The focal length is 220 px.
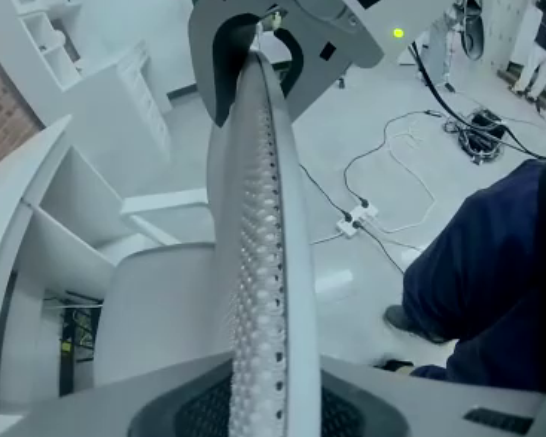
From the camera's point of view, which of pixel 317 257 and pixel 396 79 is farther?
pixel 396 79

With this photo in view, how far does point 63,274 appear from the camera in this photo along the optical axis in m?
0.650

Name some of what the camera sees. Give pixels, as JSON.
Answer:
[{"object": "backrest", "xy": [258, 237]}]

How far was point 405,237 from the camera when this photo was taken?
965 mm

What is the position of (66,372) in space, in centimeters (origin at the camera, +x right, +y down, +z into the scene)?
(-94.4, 69.1, 64.1)

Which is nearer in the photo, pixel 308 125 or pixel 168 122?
pixel 308 125

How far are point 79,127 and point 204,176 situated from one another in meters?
0.825

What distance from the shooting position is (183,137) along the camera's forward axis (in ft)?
5.348

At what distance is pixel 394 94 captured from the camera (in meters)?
1.768

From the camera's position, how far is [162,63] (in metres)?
1.721

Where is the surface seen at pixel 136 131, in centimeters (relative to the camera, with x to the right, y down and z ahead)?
(-80.4, -53.8, 117.2)

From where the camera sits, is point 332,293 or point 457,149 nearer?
point 332,293

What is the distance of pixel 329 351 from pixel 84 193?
1.162 meters

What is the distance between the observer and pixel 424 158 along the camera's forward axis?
1265 mm

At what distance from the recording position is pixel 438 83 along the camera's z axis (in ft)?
6.219

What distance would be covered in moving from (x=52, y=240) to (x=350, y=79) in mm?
2495

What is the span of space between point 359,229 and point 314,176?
404 millimetres

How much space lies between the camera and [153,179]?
138.5 cm
